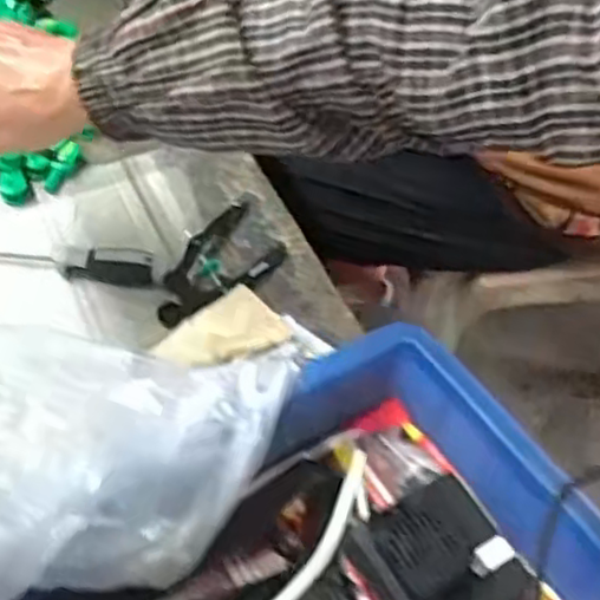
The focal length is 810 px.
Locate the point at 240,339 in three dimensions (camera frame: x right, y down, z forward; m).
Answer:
(-0.039, 0.026, 0.523)

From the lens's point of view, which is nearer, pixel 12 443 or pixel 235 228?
pixel 12 443

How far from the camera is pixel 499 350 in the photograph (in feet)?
4.752

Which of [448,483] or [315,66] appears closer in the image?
[315,66]

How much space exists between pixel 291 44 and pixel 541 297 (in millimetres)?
693

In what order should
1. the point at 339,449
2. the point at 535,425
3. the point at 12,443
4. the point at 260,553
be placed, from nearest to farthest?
the point at 12,443 < the point at 260,553 < the point at 339,449 < the point at 535,425

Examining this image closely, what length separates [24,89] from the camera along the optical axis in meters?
0.410

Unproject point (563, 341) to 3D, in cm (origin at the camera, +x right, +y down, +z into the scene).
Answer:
(46.9, 7.5, 143.8)

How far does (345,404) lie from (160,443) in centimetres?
13.8

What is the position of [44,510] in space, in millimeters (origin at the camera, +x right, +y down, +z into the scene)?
(-113, 93, 355)

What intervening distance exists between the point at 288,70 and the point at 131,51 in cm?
7.9

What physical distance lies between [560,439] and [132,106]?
3.535ft

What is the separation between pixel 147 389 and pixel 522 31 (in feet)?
0.752

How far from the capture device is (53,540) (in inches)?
14.15

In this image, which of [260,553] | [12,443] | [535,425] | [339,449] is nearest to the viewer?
[12,443]

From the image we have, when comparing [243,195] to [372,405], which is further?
[243,195]

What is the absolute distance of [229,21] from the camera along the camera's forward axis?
36.4 cm

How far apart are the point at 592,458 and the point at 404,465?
0.904 metres

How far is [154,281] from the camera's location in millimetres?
571

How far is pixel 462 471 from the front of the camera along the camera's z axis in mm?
465

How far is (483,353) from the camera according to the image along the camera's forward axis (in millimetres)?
1408

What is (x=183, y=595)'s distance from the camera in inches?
16.80

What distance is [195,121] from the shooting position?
39.1 centimetres
